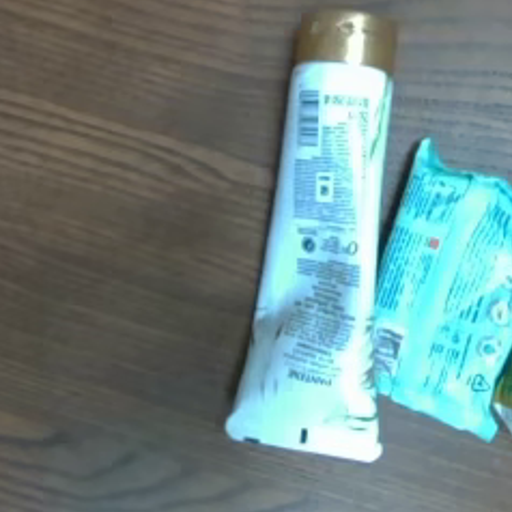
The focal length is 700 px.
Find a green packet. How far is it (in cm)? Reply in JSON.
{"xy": [463, 261], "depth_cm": 34.2}
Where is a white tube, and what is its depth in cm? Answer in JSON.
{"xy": [306, 390], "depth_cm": 33.1}
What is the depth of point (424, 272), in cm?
34.3
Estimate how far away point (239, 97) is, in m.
0.365
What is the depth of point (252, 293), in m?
0.365
